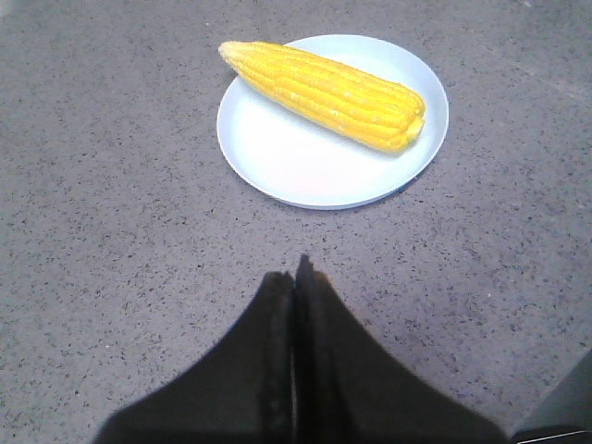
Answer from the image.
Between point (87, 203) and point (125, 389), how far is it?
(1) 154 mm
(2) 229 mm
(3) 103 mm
1
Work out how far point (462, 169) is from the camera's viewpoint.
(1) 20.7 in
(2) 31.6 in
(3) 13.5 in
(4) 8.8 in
3
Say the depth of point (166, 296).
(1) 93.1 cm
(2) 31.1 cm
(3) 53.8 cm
2
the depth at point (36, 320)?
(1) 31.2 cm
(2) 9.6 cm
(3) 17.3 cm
1
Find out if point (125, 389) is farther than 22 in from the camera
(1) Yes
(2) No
2
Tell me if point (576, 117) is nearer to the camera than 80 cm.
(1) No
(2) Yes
2
